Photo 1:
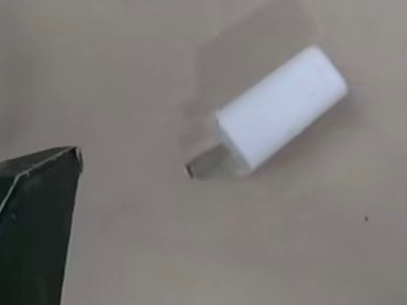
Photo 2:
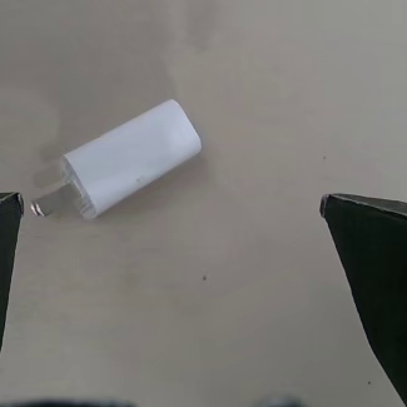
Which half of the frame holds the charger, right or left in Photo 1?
right
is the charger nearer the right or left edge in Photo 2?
left
